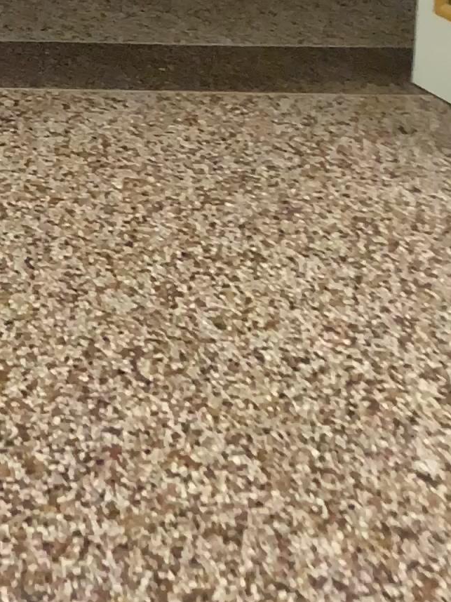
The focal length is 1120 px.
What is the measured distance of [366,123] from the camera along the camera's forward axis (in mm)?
3340

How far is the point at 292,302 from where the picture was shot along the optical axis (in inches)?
100

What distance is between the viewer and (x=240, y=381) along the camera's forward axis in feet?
7.59

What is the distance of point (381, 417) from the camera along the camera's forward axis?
86.7 inches

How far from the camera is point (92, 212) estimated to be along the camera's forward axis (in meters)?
2.91

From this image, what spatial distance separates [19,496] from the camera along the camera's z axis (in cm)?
205

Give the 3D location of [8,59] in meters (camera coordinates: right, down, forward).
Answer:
(-0.72, -0.80, 3.77)

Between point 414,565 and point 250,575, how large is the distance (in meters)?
0.28

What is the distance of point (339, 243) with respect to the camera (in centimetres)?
275

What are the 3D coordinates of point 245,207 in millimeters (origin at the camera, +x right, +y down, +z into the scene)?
(53, -245, 2920)

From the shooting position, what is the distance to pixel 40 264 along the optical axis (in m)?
2.70

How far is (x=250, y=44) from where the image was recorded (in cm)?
378

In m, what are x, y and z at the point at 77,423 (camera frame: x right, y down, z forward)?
(-0.29, 0.24, 2.22)
